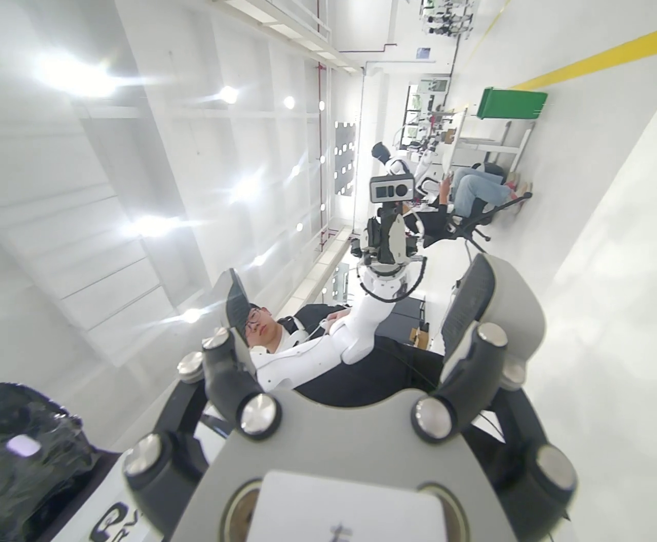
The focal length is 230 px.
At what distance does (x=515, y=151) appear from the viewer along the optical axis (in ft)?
6.996

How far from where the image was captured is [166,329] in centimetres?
347.1

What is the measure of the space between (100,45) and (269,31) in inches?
103.23

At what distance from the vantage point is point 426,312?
4626 millimetres

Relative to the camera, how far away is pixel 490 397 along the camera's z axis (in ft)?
0.211

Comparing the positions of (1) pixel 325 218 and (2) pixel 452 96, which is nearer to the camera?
(2) pixel 452 96

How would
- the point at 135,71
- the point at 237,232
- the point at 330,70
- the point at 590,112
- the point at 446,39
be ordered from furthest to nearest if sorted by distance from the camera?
1. the point at 330,70
2. the point at 446,39
3. the point at 237,232
4. the point at 135,71
5. the point at 590,112

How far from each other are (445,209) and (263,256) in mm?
3773

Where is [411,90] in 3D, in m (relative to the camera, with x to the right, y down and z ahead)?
(1.515, -3.876, 5.428)

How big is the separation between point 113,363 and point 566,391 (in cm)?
441.5

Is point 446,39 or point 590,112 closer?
point 590,112

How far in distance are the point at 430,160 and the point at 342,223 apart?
4.497 meters

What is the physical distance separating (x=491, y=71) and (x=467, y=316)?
4814mm

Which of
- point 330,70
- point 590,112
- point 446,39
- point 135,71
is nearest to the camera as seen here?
point 590,112

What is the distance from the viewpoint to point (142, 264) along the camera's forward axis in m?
3.079

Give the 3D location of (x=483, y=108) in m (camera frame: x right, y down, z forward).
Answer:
(1.210, -1.304, 2.048)

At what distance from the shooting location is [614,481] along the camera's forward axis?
0.808 ft

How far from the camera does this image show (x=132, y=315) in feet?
10.033

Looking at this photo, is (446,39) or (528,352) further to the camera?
(446,39)

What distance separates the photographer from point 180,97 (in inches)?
120.28

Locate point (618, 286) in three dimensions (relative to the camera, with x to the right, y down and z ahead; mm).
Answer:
(349, 43, 295)

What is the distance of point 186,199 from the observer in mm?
3256

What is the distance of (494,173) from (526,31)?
67.71 inches
